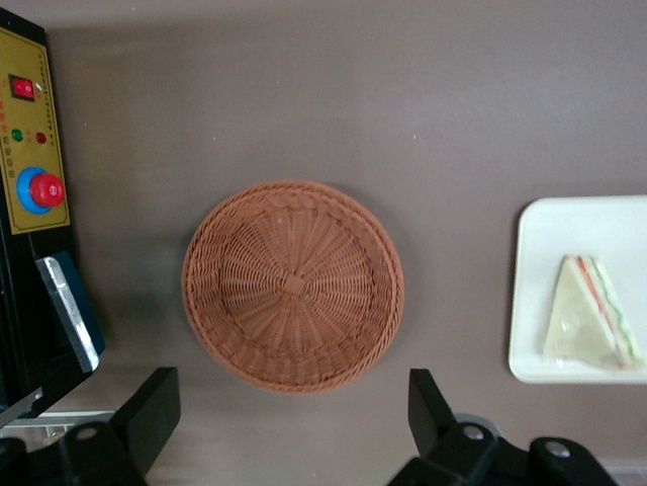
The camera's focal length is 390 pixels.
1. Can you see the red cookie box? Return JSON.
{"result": false}
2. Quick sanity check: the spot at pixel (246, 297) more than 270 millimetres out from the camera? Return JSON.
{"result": true}
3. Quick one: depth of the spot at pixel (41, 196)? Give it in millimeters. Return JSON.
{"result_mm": 472}
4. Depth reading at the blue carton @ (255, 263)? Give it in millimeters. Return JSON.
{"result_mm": null}
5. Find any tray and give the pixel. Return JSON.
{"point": [536, 294]}
